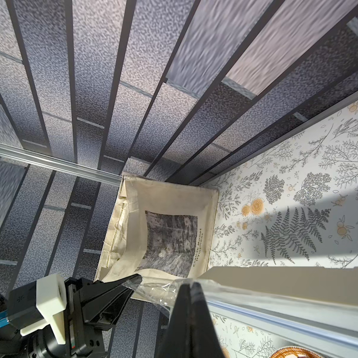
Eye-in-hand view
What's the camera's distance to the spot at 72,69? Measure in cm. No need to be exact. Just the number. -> 42
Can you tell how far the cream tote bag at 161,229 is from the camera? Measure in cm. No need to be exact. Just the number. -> 53
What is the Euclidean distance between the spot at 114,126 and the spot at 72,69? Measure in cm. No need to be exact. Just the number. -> 17
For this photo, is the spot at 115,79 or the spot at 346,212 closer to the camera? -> spot at 346,212
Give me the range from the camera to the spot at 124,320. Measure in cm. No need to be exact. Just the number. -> 77
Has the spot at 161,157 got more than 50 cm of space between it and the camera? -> Yes
